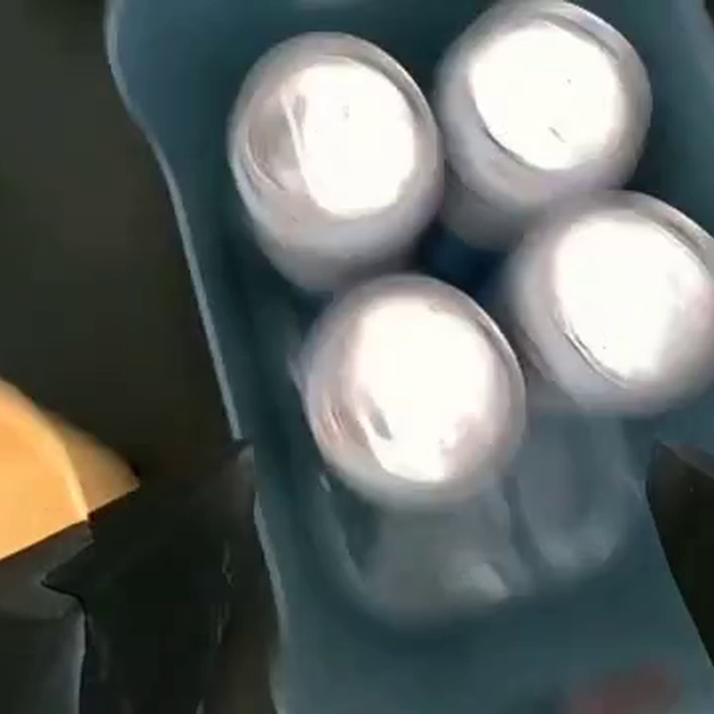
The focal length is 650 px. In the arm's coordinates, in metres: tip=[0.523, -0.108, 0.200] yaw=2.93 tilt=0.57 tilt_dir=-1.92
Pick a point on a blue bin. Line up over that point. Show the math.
Blue bin: pixel (599, 635)
Going straight down, the gripper lands at: (405, 478)
Offset right in the picture ≈ 0.102 m
Offset up in the picture ≈ -0.067 m
Picture right, in the arm's axes = (cos(yaw), sin(yaw)) = (cos(2.93), sin(2.93)) = (-0.978, 0.210)
Picture up, in the arm's axes = (-sin(yaw), cos(yaw)) = (-0.210, -0.978)
Move = offset right * picture right + offset up * picture up = 0.102 * (-0.978, 0.210) + (-0.067) * (-0.210, -0.978) = (-0.086, 0.087) m
Goal = tip + move = (0.523, -0.108) + (-0.086, 0.087) = (0.437, -0.021) m
Distance to move = sqrt((-0.086)^2 + 0.087^2) = 0.122 m
Lined up before the move (within 0.02 m)? 0.122 >= 0.02, so no
